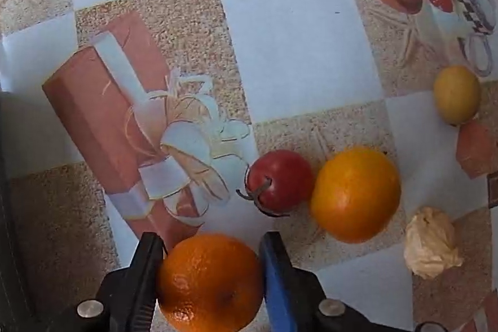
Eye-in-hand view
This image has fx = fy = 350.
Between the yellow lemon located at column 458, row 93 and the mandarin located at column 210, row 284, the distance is 13.0 centimetres.
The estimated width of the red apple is 2.4 centimetres.
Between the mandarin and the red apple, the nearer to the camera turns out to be the mandarin.
